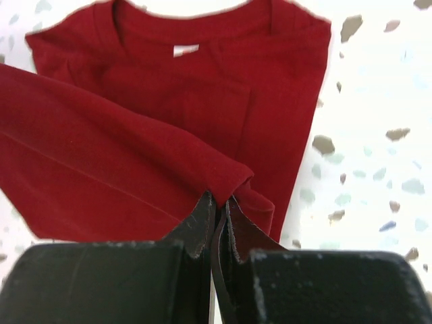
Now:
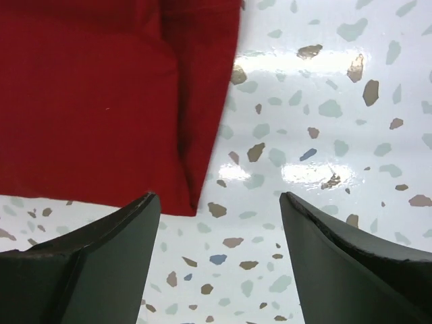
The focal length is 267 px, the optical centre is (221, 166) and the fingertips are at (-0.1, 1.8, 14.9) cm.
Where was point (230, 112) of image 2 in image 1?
[315, 179]
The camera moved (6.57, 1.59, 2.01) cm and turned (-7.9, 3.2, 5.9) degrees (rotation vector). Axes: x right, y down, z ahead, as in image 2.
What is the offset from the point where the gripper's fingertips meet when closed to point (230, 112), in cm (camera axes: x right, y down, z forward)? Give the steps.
Match in image 1: (315, 179)
Lens distortion: small
With the camera's turn undone = (315, 179) rotated by (7.9, -3.2, -5.9) degrees = (298, 133)
Parallax in x = 298 - 230 = 68 px
Pixels from centre = 298 - 221 = 77 px
Depth = (focal length · move right - pixels from centre · move ahead) / parallax = (267 · 6.57 - 77 · 2.01) / 68 = (1754.19 - 154.77) / 68 = 1599.42 / 68 = 23.5 cm
Right of the camera = (x - centre x) · depth / focal length = (230 - 221) · 23.5 / 267 = 0.8 cm
Down from the camera = (y - centre y) · depth / focal length = (112 - 166) · 23.5 / 267 = -4.8 cm
Offset = (right, down, depth) - fingertips = (0.8, -4.8, 23.5) - (-0.1, 1.8, 14.9) = (0.9, -6.6, 8.6) cm
If I closed now, would that point be between the fingertips? no
